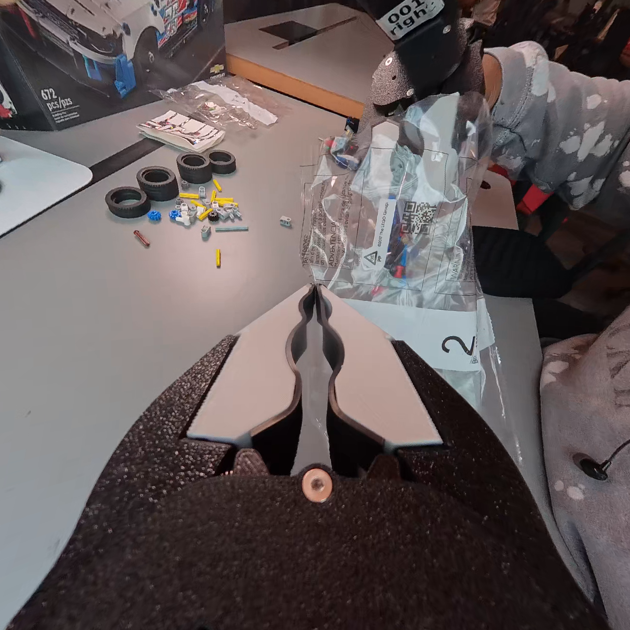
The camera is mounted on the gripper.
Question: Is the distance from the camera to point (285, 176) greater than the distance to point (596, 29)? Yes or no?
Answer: no

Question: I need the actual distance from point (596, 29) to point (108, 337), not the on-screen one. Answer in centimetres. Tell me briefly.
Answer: About 559.2 cm, straight-line.

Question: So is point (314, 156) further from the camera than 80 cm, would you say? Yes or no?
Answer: no

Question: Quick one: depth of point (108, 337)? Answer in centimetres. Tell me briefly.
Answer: Depth: 22.9 cm.

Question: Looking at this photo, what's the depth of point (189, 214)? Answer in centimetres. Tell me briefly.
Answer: 32.1 cm, roughly.

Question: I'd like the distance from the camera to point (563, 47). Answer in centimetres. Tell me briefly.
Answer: Close to 327.6 cm.

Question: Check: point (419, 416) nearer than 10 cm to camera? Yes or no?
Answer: yes

